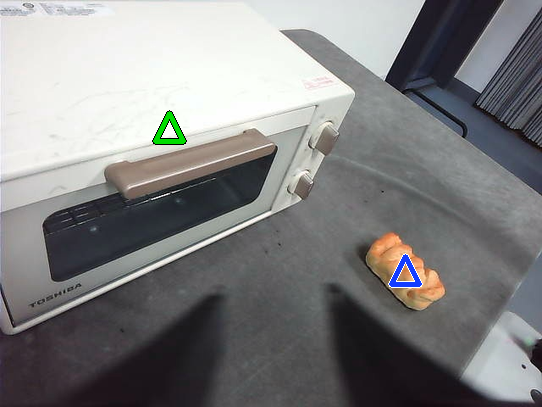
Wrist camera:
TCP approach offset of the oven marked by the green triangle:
0.179m
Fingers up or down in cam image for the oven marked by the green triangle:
up
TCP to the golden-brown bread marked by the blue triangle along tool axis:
0.333m
